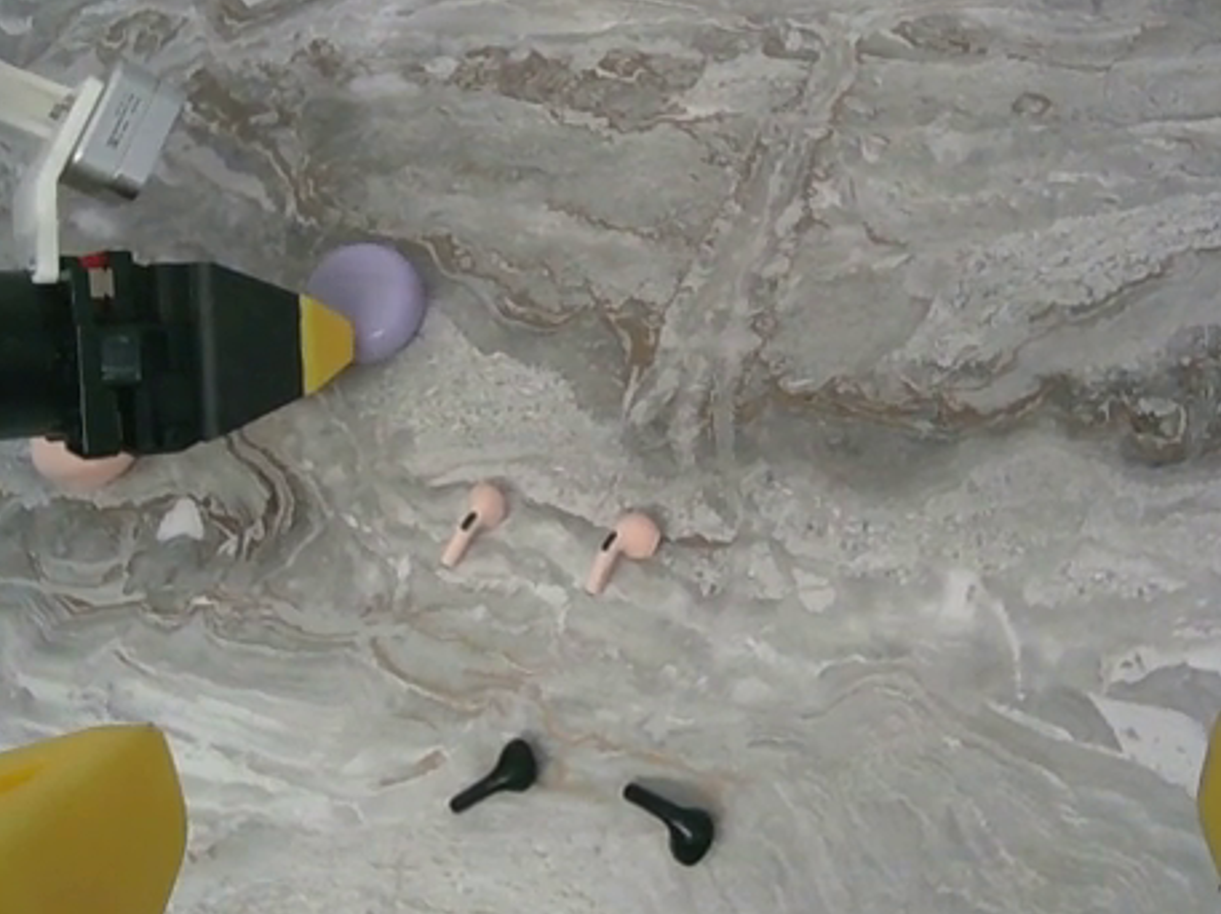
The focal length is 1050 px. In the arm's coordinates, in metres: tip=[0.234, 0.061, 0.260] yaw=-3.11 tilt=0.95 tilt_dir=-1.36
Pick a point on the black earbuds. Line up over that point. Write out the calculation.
Black earbuds: at (674, 821)
Where the gripper would land: (897, 870)
Error right in the picture ≈ -0.066 m
Error up in the picture ≈ 0.015 m
Picture right, in the arm's axes = (cos(yaw), sin(yaw)) = (cos(-3.11), sin(-3.11)) = (-1.000, -0.032)
Picture up, in the arm's axes = (-sin(yaw), cos(yaw)) = (0.032, -1.000)
Move = error right × picture right + error up × picture up = -0.066 × (-1.000, -0.032) + 0.015 × (0.032, -1.000) = (0.066, -0.013) m
Goal = tip + move = (0.234, 0.061) + (0.066, -0.013) = (0.300, 0.048) m
Length of the move = √(0.066² + (-0.013)²) = 0.067 m
Lined up before moving (within 0.02 m)? 0.067 ≥ 0.02, so no
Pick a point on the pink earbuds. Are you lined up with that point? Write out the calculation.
Pink earbuds: at (615, 543)
Where the gripper would land: (897, 870)
Error right in the picture ≈ -0.083 m
Error up in the picture ≈ 0.104 m
Picture right, in the arm's axes = (cos(yaw), sin(yaw)) = (cos(-3.11), sin(-3.11)) = (-1.000, -0.032)
Picture up, in the arm's axes = (-sin(yaw), cos(yaw)) = (0.032, -1.000)
Move = error right × picture right + error up × picture up = -0.083 × (-1.000, -0.032) + 0.104 × (0.032, -1.000) = (0.086, -0.101) m
Goal = tip + move = (0.234, 0.061) + (0.086, -0.101) = (0.320, -0.040) m
Length of the move = √(0.086² + (-0.101)²) = 0.133 m
Lined up (within 0.02 m)? 0.133 ≥ 0.02, so no
